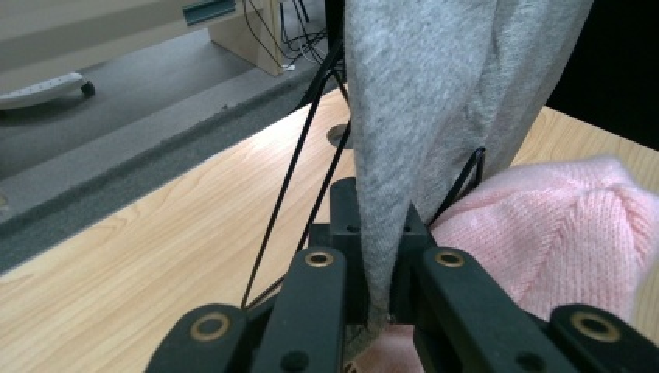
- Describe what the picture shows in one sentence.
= A black gripper is holding a piece of grey cloth above a light wooden table, with a pink knitted item beside it and a grey carpeted floor behind.
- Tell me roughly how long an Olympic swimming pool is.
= An Olympic swimming pool is 50 metres long.
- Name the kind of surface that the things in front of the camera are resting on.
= They are resting on a light wood-grain tabletop.
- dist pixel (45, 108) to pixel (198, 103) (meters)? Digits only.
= 0.64
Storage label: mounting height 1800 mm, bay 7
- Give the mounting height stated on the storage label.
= The mounting height is 1800 mm.
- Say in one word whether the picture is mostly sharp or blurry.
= Sharp
